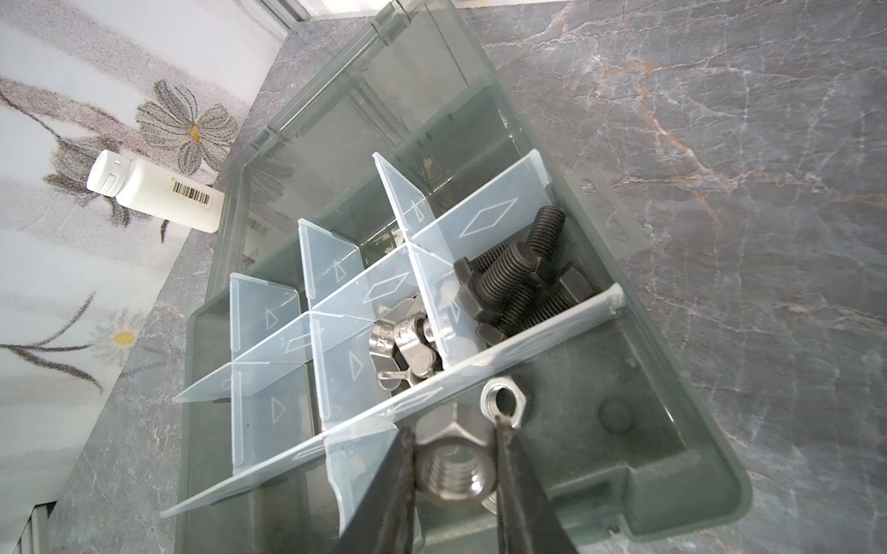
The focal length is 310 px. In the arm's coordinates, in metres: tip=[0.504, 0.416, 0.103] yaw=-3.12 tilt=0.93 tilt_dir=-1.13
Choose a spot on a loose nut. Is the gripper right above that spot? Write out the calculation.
Loose nut: pixel (505, 400)
Going straight down, the gripper lands at: (451, 444)
Offset right in the picture ≈ -0.011 m (as if seen from straight overhead; perspective puts the point's pixel right of the landing spot)
Offset up in the picture ≈ 0.009 m
Picture right, in the arm's axes = (cos(yaw), sin(yaw)) = (cos(-3.12), sin(-3.12)) = (-1.000, -0.022)
Picture up, in the arm's axes = (-sin(yaw), cos(yaw)) = (0.022, -1.000)
Move = offset right × picture right + offset up × picture up = -0.011 × (-1.000, -0.022) + 0.009 × (0.022, -1.000) = (0.011, -0.009) m
Goal = tip + move = (0.504, 0.416) + (0.011, -0.009) = (0.515, 0.407) m
Length of the move = √(0.011² + (-0.009)²) = 0.014 m
Lined up (within 0.02 m)? 0.014 < 0.02, so yes
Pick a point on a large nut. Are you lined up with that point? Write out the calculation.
Large nut: pixel (451, 472)
Going straight down, the gripper lands at: (451, 444)
Offset right in the picture ≈ 0.001 m
Offset up in the picture ≈ -0.006 m
Picture right, in the arm's axes = (cos(yaw), sin(yaw)) = (cos(-3.12), sin(-3.12)) = (-1.000, -0.022)
Picture up, in the arm's axes = (-sin(yaw), cos(yaw)) = (0.022, -1.000)
Move = offset right × picture right + offset up × picture up = 0.001 × (-1.000, -0.022) + (-0.006) × (0.022, -1.000) = (-0.001, 0.006) m
Goal = tip + move = (0.504, 0.416) + (-0.001, 0.006) = (0.503, 0.422) m
Length of the move = √((-0.001)² + 0.006²) = 0.006 m
Lined up (within 0.02 m)? 0.006 < 0.02, so yes
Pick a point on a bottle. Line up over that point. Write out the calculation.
Bottle: pixel (154, 192)
Going straight down, the gripper lands at: (451, 444)
Offset right in the picture ≈ -0.347 m
Offset up in the picture ≈ 0.195 m
Picture right, in the arm's axes = (cos(yaw), sin(yaw)) = (cos(-3.12), sin(-3.12)) = (-1.000, -0.022)
Picture up, in the arm's axes = (-sin(yaw), cos(yaw)) = (0.022, -1.000)
Move = offset right × picture right + offset up × picture up = -0.347 × (-1.000, -0.022) + 0.195 × (0.022, -1.000) = (0.351, -0.187) m
Goal = tip + move = (0.504, 0.416) + (0.351, -0.187) = (0.855, 0.229) m
Length of the move = √(0.351² + (-0.187)²) = 0.398 m
Lined up before the move (within 0.02 m)? 0.398 ≥ 0.02, so no
